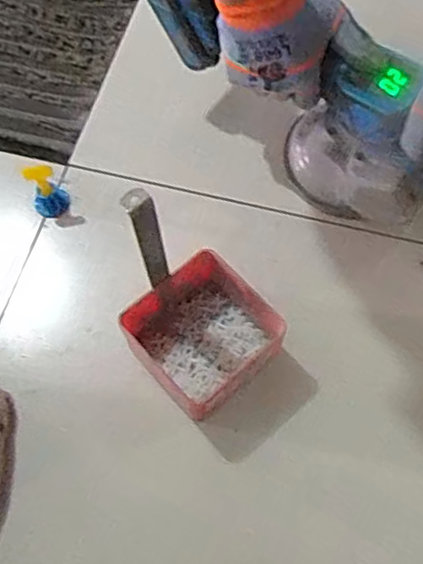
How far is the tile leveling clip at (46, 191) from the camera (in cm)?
54.5
